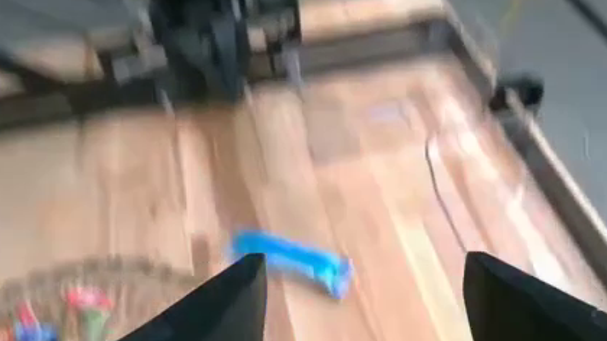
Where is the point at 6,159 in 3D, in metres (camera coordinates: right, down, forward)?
(-0.381, -0.013, 0.610)

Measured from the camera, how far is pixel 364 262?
495mm

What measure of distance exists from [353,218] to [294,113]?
0.608 ft

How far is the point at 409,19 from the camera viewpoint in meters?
0.740

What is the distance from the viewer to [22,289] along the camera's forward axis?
1.603 ft

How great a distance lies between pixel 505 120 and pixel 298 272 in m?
0.342

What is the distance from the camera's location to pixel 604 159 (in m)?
1.607

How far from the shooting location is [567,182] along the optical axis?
524mm

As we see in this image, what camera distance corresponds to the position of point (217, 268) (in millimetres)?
499

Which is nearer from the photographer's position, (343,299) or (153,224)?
(343,299)

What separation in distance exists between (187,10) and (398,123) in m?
0.310

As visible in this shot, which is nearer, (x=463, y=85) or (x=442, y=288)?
(x=442, y=288)

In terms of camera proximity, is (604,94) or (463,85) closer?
(463,85)

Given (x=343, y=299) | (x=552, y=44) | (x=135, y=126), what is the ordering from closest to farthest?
1. (x=343, y=299)
2. (x=135, y=126)
3. (x=552, y=44)

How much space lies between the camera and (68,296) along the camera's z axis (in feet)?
1.578

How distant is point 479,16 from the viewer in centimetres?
218.3

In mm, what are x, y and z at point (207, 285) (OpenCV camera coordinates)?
(-17, 21, 84)

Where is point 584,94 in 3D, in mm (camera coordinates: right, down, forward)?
(1119, -301, 1822)

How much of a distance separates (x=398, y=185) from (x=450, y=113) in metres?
0.145

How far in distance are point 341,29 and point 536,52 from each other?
5.282ft

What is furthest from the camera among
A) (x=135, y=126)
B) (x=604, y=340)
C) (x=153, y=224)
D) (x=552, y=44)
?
(x=552, y=44)

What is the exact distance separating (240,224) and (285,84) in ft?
0.781

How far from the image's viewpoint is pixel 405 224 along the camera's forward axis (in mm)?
522
